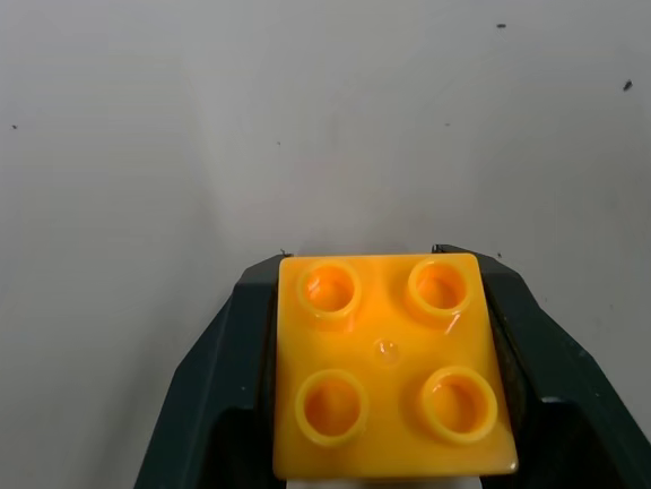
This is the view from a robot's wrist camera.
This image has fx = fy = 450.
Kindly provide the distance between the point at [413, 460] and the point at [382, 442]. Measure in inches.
0.2 in
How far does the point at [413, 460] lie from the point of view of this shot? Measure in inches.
2.4 in
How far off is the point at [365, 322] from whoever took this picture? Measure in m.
0.072 m
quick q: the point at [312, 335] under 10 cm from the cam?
Yes
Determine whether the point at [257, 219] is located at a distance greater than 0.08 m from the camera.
Yes
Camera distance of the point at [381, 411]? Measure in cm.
6.5 cm
